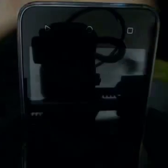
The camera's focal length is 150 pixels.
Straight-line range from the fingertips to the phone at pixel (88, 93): 0.03 m.
